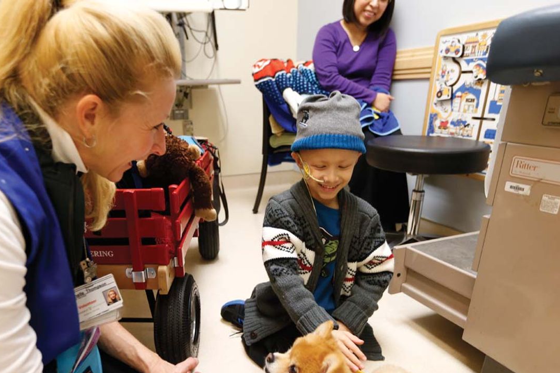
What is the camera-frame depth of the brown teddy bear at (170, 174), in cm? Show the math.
Edge pixels: (136, 165), (216, 212)
True span across the line of sight ≈ 27.0 cm
Span in the image = √((216 − 136)² + (212 − 165)²) = 93 px
Focal length ≈ 390 px
Depth = focal length × true span / span in the image = 390 × 27.0 / 93 = 113.2 cm
